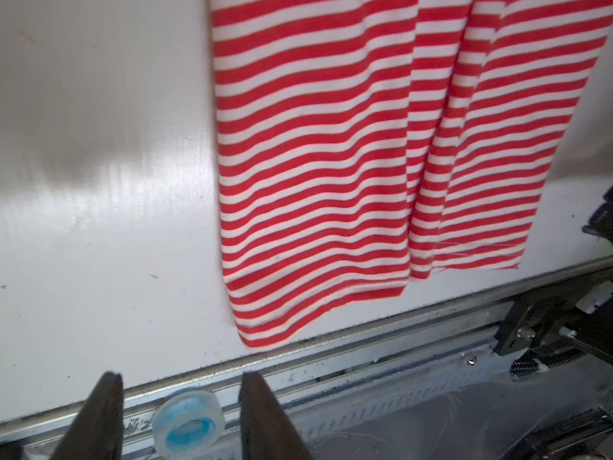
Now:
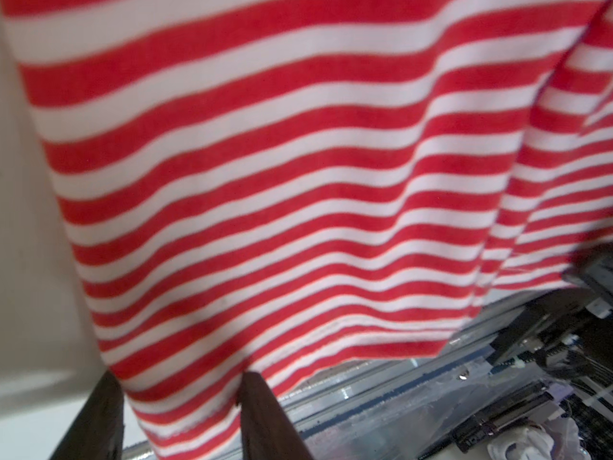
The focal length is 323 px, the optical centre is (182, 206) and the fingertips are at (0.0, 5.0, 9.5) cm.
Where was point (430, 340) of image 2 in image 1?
[392, 290]
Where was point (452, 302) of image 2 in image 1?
[399, 259]
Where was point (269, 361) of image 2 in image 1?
[304, 296]
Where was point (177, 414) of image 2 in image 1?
[259, 312]
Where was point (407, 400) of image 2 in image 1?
[421, 377]
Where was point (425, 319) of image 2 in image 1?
[387, 271]
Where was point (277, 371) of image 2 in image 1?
[309, 304]
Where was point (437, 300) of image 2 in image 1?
[387, 261]
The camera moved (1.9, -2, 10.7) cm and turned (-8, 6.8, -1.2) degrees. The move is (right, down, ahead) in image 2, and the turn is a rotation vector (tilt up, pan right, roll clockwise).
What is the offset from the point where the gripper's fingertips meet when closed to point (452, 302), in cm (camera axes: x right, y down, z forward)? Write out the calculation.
Same point in image 1: (399, 259)
Lens distortion: small
Corrected for the turn = (399, 259) rotated by (8, -6.8, 1.2) degrees = (344, 215)
Disparity in x = 344 - 452 = -108 px
Pixels from centre = 344 - 182 = 162 px
Depth = (focal length * move right - pixels from centre * move ahead) / disparity = (323 * 1.9 - 162 * 10.7) / (-108) = (613.7 - 1733.4) / (-108) = -1119.7 / (-108) = 10.4 cm
Right of the camera ~ 8.7 cm
Down from the camera ~ 2.9 cm
Offset = (right, down, depth) - fingertips = (8.7, 2.9, 10.4) - (0.0, 5.0, 9.5) = (8.7, -2.1, 0.9) cm
Between the fingers? no
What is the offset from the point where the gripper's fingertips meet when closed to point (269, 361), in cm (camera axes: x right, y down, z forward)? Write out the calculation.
Same point in image 1: (304, 296)
Lens distortion: small
Corrected for the turn = (304, 296) rotated by (8, -6.8, 1.2) degrees = (258, 249)
Disparity in y = 249 - 361 = -112 px
Pixels from centre = 249 - 206 = 43 px
Depth = (focal length * move down - pixels from centre * move ahead) / disparity = (323 * (-2) - 43 * 10.7) / (-112) = (-646 - 460.1) / (-112) = -1106.1 / (-112) = 9.9 cm
Right of the camera ~ 2.7 cm
Down from the camera ~ 4.4 cm
Offset = (right, down, depth) - fingertips = (2.7, 4.4, 9.9) - (0.0, 5.0, 9.5) = (2.7, -0.6, 0.4) cm
Between the fingers? maybe
